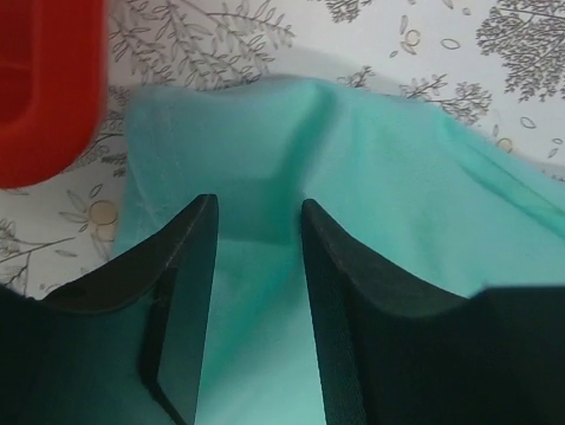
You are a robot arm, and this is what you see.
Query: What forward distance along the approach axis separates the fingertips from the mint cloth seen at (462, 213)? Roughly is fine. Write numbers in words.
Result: Nineteen millimetres.
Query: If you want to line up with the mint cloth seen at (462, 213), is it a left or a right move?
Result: Right.
